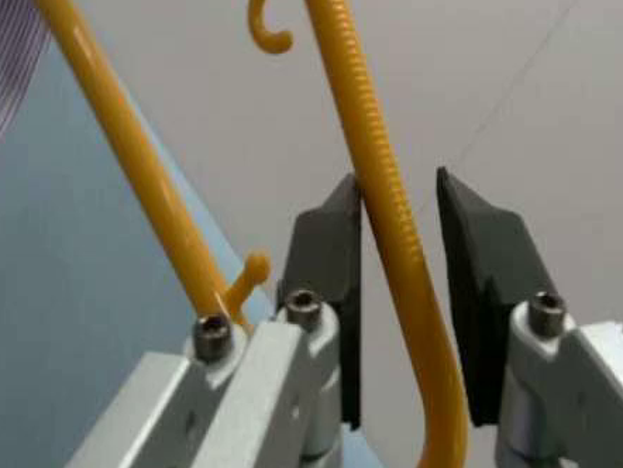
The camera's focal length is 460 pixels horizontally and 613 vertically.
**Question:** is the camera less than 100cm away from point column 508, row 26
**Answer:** yes

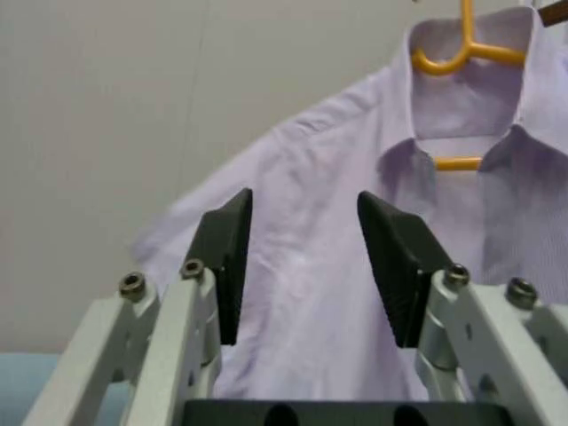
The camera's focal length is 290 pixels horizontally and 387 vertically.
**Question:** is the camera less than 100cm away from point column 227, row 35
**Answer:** yes

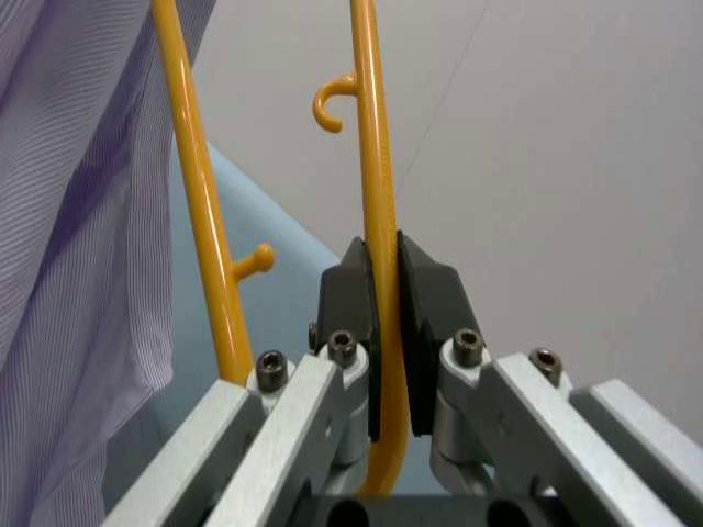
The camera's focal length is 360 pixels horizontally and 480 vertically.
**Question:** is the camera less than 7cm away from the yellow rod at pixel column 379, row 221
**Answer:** no

